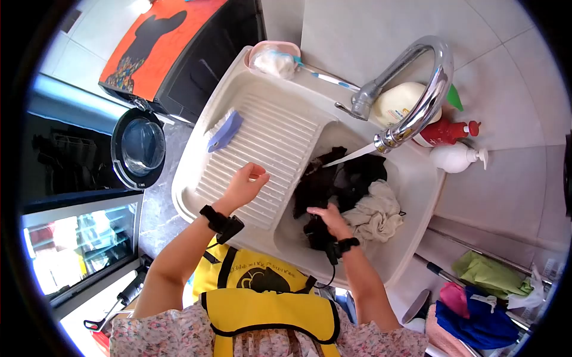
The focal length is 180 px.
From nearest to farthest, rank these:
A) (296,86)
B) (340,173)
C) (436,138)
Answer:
(436,138)
(296,86)
(340,173)

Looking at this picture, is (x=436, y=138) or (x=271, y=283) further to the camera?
(x=436, y=138)

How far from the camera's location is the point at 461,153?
345 millimetres

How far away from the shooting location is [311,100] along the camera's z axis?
1.748 feet

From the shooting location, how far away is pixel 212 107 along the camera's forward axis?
1.480 ft

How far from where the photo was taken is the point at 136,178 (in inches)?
26.22

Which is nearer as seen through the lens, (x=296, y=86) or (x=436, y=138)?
(x=436, y=138)

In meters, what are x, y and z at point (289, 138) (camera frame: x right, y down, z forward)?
(-0.031, -0.110, 0.529)

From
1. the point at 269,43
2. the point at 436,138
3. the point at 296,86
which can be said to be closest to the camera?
the point at 436,138

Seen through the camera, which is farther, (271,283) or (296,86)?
(296,86)

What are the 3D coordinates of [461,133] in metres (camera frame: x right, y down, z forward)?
(0.371, -0.097, 0.291)

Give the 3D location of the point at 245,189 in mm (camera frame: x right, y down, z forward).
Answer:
(-110, 28, 358)

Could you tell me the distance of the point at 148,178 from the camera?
751mm

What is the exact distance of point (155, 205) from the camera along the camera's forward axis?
113.4cm

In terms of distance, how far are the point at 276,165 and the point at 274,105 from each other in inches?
7.35

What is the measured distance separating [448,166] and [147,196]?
1.882 m

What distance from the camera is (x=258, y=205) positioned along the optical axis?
1.646ft

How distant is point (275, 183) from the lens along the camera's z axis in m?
0.513

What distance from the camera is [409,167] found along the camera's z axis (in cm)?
60.2

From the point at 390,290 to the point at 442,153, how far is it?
0.513m

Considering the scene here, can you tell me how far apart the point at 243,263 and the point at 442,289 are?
0.551 meters

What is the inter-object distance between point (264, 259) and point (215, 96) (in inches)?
18.00

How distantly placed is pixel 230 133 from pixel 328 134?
350 mm
